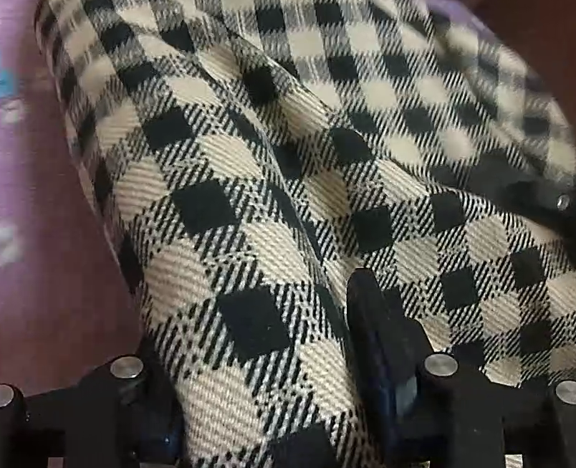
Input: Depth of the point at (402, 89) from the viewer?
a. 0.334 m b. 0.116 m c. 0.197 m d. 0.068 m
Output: c.
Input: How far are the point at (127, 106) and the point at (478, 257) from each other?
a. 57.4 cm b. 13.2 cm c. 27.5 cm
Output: b.
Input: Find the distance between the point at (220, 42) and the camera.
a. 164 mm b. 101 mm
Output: a.
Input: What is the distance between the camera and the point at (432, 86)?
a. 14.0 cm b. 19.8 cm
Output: b.
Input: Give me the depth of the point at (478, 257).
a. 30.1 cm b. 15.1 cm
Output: b.
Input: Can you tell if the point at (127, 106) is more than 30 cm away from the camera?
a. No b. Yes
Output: a.
